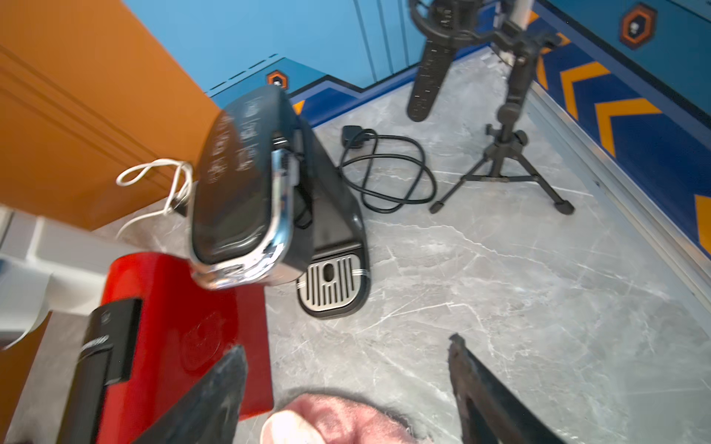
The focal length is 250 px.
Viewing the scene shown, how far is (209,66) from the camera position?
1.508ft

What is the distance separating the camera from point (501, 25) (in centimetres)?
23.0

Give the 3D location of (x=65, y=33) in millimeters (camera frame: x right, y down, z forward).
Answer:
(-435, -264, 383)

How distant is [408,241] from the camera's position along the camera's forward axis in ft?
1.284

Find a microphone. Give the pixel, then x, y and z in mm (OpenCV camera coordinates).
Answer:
(431, 69), at (105, -172, 310)

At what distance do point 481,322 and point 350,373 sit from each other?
182mm

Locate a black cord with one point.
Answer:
(385, 173)

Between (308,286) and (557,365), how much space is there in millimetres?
321

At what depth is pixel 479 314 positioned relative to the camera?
320 mm

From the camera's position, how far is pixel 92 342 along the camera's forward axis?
0.799 feet

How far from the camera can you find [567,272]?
30.8 centimetres

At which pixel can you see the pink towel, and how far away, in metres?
(339,418), 0.305 metres

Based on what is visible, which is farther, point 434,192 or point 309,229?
point 434,192

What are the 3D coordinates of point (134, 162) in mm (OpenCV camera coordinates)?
(-501, -119, 585)

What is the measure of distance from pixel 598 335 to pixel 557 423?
0.327ft

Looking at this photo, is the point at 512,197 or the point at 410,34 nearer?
the point at 512,197

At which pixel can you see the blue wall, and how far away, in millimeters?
(307, 34), 453 millimeters

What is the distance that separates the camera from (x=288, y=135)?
231mm

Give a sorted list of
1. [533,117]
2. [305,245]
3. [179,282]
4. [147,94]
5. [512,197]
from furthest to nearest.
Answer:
1. [147,94]
2. [533,117]
3. [512,197]
4. [179,282]
5. [305,245]

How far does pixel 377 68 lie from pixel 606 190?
17.21 inches

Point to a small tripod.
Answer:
(504, 165)

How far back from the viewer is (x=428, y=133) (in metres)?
0.470
